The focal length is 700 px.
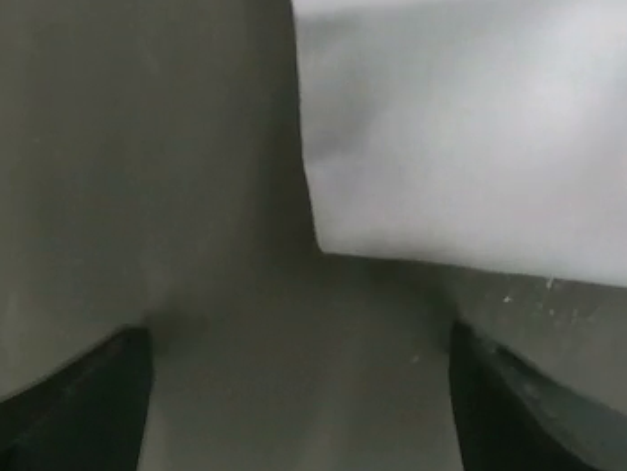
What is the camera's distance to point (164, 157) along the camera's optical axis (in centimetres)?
14.1

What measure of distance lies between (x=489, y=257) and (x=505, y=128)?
0.086 feet

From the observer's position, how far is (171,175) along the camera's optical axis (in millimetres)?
142

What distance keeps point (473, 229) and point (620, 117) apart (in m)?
0.04

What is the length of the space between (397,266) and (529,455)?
0.06m

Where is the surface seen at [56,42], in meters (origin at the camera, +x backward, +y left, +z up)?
(-0.135, 0.050, 0.038)

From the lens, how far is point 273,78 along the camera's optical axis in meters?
0.14

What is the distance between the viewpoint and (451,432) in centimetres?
15.6

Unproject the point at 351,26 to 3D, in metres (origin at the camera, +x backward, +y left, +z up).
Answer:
(-0.134, -0.007, 0.040)

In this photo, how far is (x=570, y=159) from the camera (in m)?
0.14

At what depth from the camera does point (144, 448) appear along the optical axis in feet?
0.51

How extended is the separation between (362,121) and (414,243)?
2.7 centimetres

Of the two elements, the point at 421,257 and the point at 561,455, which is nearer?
the point at 561,455

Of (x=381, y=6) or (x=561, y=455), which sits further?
(x=381, y=6)

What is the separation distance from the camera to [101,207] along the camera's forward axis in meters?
0.14

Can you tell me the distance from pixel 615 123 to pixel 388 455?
85 millimetres

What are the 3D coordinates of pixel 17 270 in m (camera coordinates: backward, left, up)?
(-0.146, 0.063, -0.007)

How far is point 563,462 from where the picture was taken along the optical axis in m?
0.08

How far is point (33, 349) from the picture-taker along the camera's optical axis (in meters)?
0.15

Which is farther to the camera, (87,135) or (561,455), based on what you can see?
(87,135)
